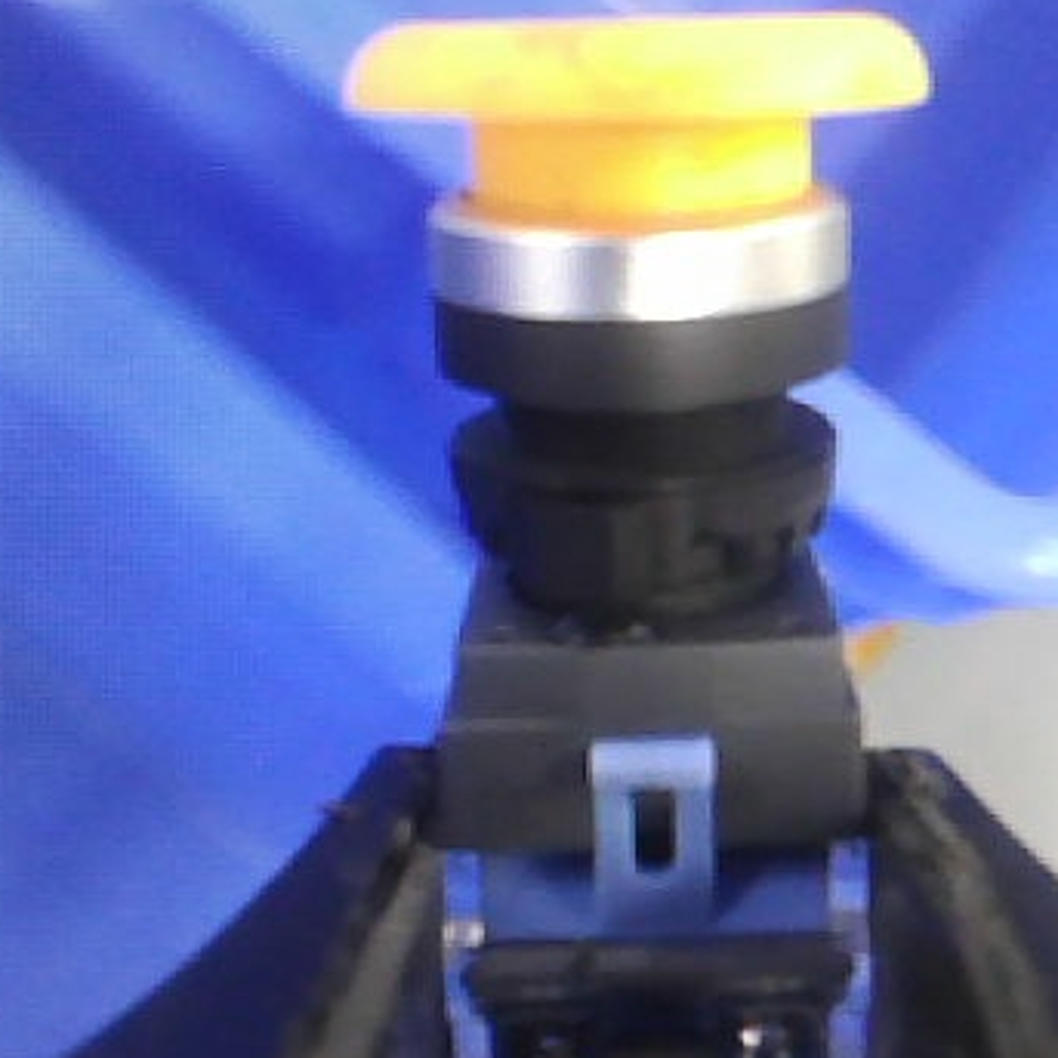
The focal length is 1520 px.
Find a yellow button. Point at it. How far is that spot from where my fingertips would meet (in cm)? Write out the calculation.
Where the fingertips would meet: pixel (641, 947), depth: about 11.6 cm
Yellow button: pixel (615, 121), depth: about 9.7 cm
Forward = object depth - fingertip depth = 9.7 - 11.6 = -1.9 cm
Right of the fingertips: about -0.2 cm
Down from the fingertips: about -5.8 cm
Straight-line distance = sqrt(forward^2 + right^2 + down^2) = sqrt((-1.9)^2 + (-0.2)^2 + (-5.8)^2) = 6.1 cm
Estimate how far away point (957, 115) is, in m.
0.40
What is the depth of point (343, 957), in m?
0.08
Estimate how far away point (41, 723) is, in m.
0.29
